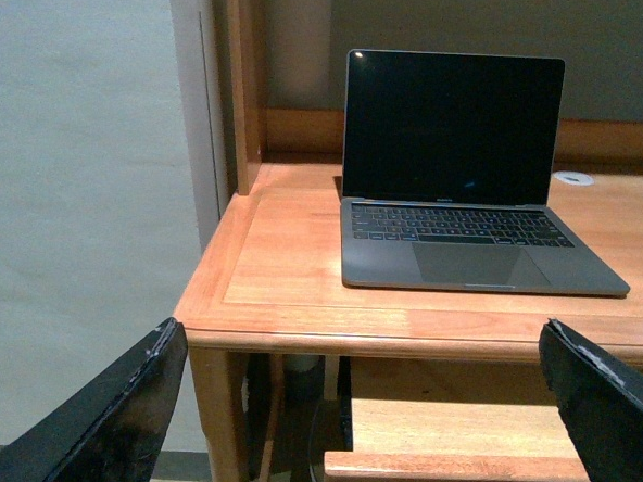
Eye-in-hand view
the depth at the surface at (222, 383)? Roughly is fine.
42 cm

Depth comparison between the surface at (331, 326) and the surface at (129, 363): which is farther?
the surface at (331, 326)

Less than 4 cm between the lens and the surface at (162, 425)?
no

